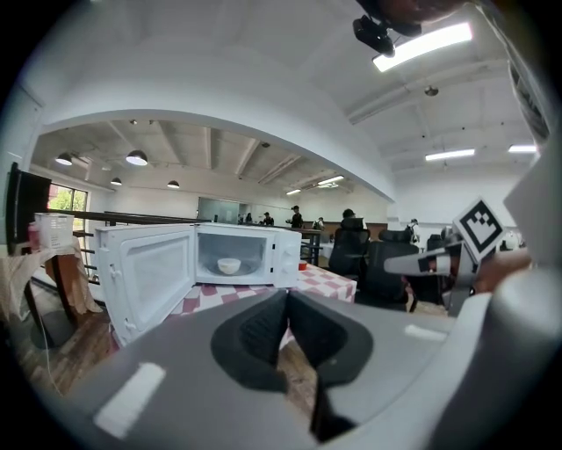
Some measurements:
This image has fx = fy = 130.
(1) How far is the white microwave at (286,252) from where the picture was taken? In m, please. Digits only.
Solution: 0.54
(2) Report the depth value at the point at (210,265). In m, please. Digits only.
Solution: 0.59
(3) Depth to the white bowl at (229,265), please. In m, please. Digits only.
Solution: 0.52
